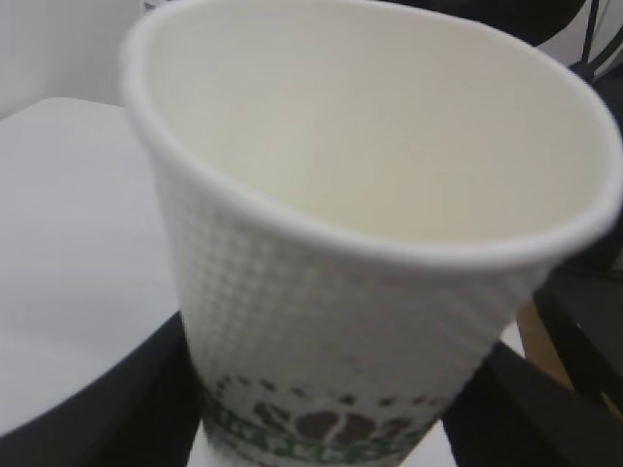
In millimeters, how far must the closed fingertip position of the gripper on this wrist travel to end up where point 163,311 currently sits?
259

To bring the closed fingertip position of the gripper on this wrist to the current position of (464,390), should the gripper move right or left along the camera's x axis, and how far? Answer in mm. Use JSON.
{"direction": "right", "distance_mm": 29}

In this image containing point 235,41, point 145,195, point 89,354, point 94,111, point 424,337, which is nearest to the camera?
point 424,337

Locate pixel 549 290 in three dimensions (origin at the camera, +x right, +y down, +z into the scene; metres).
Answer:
(0.207, 0.063, 0.421)

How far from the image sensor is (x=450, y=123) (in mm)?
101

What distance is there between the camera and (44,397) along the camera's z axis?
0.932 ft

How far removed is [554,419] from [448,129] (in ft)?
0.190

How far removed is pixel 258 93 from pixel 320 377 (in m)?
0.065

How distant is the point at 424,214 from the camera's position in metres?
0.113

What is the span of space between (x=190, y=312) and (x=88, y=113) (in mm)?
628

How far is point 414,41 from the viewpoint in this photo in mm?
101

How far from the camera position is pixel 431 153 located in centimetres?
10.7

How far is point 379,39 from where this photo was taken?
0.341ft

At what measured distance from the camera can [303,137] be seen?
0.118m

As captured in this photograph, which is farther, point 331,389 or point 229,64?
point 229,64

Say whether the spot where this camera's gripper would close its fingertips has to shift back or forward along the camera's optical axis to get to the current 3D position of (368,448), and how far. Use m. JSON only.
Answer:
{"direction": "back", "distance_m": 0.036}

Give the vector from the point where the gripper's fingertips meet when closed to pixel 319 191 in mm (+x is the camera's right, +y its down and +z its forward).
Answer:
(0, -39, 5)

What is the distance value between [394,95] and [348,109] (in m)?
0.012

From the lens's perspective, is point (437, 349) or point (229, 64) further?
point (229, 64)

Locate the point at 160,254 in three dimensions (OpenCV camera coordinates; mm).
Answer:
(-128, 31, 405)

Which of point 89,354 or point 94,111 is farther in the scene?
point 94,111

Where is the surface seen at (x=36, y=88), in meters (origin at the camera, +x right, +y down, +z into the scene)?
(-0.356, -0.168, 0.626)

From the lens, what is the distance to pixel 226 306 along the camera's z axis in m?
0.068

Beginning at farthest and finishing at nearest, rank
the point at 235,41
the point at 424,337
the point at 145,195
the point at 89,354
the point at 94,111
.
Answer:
1. the point at 94,111
2. the point at 145,195
3. the point at 89,354
4. the point at 235,41
5. the point at 424,337

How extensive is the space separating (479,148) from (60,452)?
0.286ft

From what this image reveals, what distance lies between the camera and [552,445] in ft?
0.215

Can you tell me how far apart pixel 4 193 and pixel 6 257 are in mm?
102
